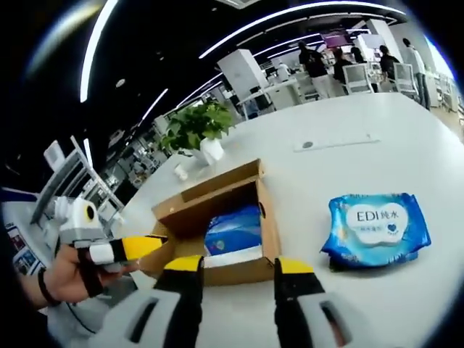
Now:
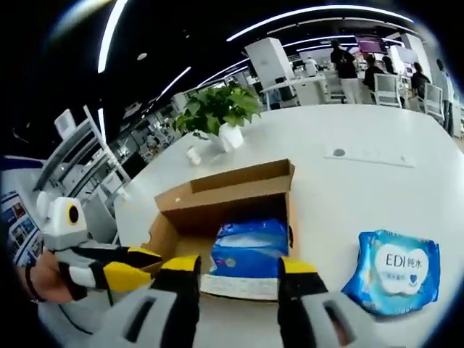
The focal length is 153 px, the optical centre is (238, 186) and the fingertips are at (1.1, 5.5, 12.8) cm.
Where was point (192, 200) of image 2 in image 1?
[184, 206]
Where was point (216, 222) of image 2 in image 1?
[206, 219]
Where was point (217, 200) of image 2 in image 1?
[204, 199]
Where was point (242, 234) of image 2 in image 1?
[227, 222]
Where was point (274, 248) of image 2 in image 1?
[253, 225]
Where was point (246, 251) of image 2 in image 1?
[232, 233]
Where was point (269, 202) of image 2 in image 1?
[244, 192]
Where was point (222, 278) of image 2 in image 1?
[214, 256]
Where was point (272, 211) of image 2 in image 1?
[249, 199]
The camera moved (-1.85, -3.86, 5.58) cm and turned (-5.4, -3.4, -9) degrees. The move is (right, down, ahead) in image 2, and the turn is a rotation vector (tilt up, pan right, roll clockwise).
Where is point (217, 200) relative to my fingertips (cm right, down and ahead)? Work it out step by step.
Same point in image 1: (204, 199)
Lens distortion: small
Without the rotation = (204, 199) rotated by (5.4, 3.4, 9) degrees = (213, 180)
Parallax in y = 180 - 200 = -20 px
Pixels from centre = 180 - 186 = -6 px
Depth = (focal length * move down - pixels from centre * move ahead) / parallax = (153 * (-3.86) - (-6) * 5.58) / (-20) = (-590.58 - (-33.48)) / (-20) = -557.1 / (-20) = 27.9 cm
Right of the camera = (x - centre x) * depth / focal length = (217 - 238) * 27.9 / 153 = -3.8 cm
Down from the camera = (y - centre y) * depth / focal length = (200 - 186) * 27.9 / 153 = 2.6 cm
Offset = (right, down, depth) - fingertips = (-3.8, 2.6, 27.9) - (1.1, 5.5, 12.8) = (-4.9, -2.9, 15.1) cm
Is that point where the fingertips would close? no
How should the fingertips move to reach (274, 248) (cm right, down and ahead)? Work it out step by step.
Same point in image 1: (253, 225)
Lens distortion: too large to triangulate
Depth ≈ 19.1 cm
Right of the camera ≈ 4.8 cm
Down from the camera ≈ 8.3 cm
Offset = (right, down, depth) - fingertips = (4.8, 8.3, 19.1) - (1.1, 5.5, 12.8) = (3.7, 2.8, 6.3) cm
Is that point where the fingertips would close? no
